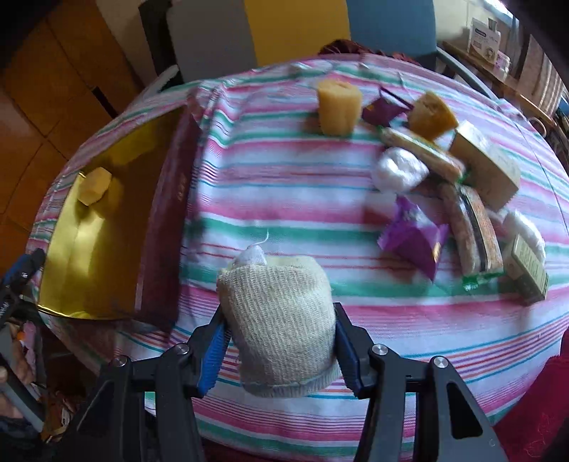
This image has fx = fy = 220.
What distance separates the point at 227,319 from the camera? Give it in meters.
Around 0.10 meters
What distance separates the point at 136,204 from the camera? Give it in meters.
Around 0.26 meters
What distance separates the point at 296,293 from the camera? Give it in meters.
Around 0.09 meters
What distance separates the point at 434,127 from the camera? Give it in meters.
Around 0.19 meters
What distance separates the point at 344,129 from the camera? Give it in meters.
Around 0.24 meters
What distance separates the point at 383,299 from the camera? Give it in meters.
Around 0.16 meters
